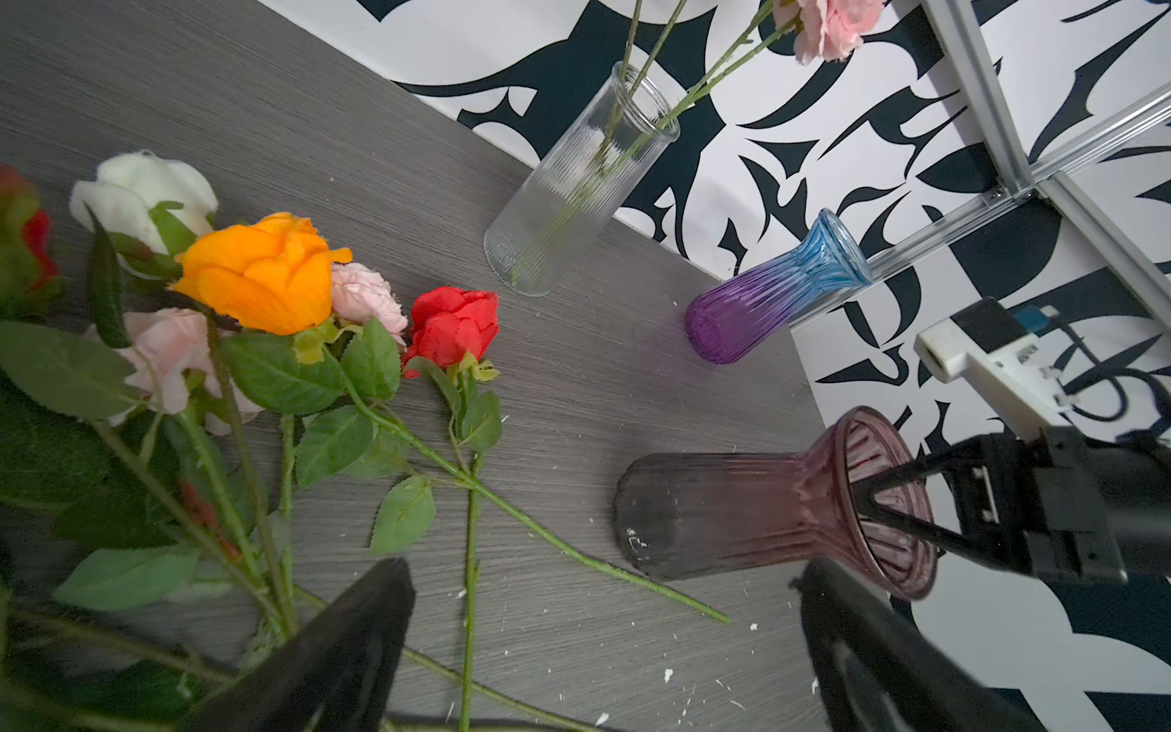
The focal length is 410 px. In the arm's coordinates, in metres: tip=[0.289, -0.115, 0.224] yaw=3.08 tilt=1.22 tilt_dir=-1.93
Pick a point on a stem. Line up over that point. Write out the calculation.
Stem: at (193, 664)
Spot straight below the gripper: (360, 647)
Offset right in the picture ≈ -0.068 m
Offset up in the picture ≈ -0.008 m
Picture right, in the arm's axes = (cos(yaw), sin(yaw)) = (cos(3.08), sin(3.08)) = (-0.998, 0.062)
Picture up, in the arm's axes = (-sin(yaw), cos(yaw)) = (-0.062, -0.998)
Move = offset right × picture right + offset up × picture up = -0.068 × (-0.998, 0.062) + (-0.008) × (-0.062, -0.998) = (0.068, 0.004) m
Goal = tip + move = (0.289, -0.115) + (0.068, 0.004) = (0.357, -0.111) m
Length of the move = √(0.068² + 0.004²) = 0.068 m
Lined up already (within 0.02 m)? 0.068 ≥ 0.02, so no
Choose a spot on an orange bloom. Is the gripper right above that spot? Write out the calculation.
Orange bloom: at (258, 276)
Spot straight below the gripper: (360, 647)
Offset right in the picture ≈ -0.109 m
Offset up in the picture ≈ 0.135 m
Picture right, in the arm's axes = (cos(yaw), sin(yaw)) = (cos(3.08), sin(3.08)) = (-0.998, 0.062)
Picture up, in the arm's axes = (-sin(yaw), cos(yaw)) = (-0.062, -0.998)
Move = offset right × picture right + offset up × picture up = -0.109 × (-0.998, 0.062) + 0.135 × (-0.062, -0.998) = (0.100, -0.141) m
Goal = tip + move = (0.289, -0.115) + (0.100, -0.141) = (0.389, -0.256) m
Length of the move = √(0.100² + (-0.141)²) = 0.173 m
Lined up (within 0.02 m)? 0.173 ≥ 0.02, so no
